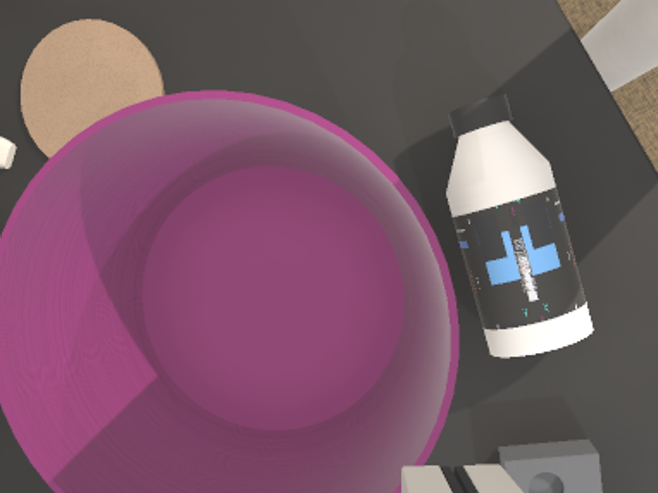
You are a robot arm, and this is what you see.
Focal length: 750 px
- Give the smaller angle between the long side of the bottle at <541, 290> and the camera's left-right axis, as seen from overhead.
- 73 deg
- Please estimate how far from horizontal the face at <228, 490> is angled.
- 82 deg
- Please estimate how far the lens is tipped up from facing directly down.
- 7 deg
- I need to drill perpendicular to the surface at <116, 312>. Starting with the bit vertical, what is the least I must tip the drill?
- 73 deg
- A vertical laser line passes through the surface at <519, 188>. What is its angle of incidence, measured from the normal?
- 14 deg
